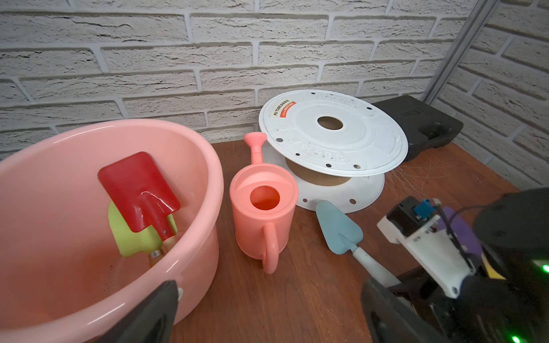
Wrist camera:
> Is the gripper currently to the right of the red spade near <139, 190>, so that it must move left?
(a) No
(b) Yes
(b)
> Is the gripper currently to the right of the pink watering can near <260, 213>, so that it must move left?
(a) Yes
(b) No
(a)
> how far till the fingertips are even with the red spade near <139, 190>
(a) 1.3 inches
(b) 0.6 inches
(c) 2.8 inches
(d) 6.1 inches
(d)
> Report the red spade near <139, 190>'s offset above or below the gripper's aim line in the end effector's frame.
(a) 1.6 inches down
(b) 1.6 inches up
(a)
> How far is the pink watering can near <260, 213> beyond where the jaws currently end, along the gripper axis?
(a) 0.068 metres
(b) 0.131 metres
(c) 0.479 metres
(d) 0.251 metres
(b)
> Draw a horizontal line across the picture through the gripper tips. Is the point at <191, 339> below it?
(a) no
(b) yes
(b)
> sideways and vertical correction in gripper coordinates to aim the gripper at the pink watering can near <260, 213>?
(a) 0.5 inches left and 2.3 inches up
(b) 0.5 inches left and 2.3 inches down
(b)
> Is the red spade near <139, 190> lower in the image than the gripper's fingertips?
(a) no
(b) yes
(a)
